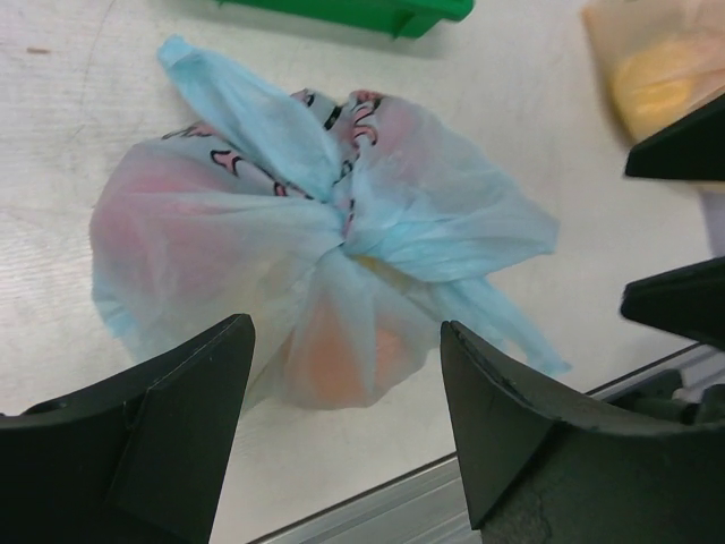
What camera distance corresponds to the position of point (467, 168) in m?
0.28

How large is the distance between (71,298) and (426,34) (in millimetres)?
369

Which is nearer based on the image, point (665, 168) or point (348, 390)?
point (665, 168)

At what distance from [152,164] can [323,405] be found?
0.565 feet

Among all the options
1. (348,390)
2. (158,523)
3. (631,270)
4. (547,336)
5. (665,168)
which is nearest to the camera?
(158,523)

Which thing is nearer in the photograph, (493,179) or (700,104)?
(493,179)

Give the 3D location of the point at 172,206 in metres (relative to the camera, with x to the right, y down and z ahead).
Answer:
(-0.091, -0.034, 0.215)

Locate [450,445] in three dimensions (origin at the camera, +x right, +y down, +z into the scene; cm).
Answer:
(7.7, 14.5, 38.1)

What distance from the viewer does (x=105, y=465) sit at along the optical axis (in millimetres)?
67

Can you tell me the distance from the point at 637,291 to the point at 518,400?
0.09 meters

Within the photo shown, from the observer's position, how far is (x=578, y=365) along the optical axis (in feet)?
1.50

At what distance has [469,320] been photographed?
27.5 cm

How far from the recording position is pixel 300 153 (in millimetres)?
248

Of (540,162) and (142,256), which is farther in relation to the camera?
(540,162)

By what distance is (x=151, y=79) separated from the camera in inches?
12.08

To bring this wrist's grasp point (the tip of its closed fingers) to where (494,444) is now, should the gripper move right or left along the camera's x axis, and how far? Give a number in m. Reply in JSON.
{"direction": "right", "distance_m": 0.032}

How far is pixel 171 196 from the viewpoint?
217 mm

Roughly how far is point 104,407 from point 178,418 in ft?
0.07

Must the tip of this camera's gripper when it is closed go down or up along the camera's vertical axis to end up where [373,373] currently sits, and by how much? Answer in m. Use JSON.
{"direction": "down", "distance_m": 0.042}

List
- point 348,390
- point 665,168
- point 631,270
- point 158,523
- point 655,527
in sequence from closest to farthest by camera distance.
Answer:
point 655,527 < point 158,523 < point 665,168 < point 348,390 < point 631,270

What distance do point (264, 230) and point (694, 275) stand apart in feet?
0.57

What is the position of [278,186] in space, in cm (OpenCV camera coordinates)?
(-4.4, -4.8, 23.8)

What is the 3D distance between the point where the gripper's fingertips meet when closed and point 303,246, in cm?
8.5

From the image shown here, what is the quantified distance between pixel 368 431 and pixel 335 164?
0.691 feet

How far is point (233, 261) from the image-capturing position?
215 millimetres

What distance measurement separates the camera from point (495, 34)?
454mm

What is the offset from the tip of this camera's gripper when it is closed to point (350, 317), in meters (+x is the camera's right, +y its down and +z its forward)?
(0.000, 0.005, 0.099)
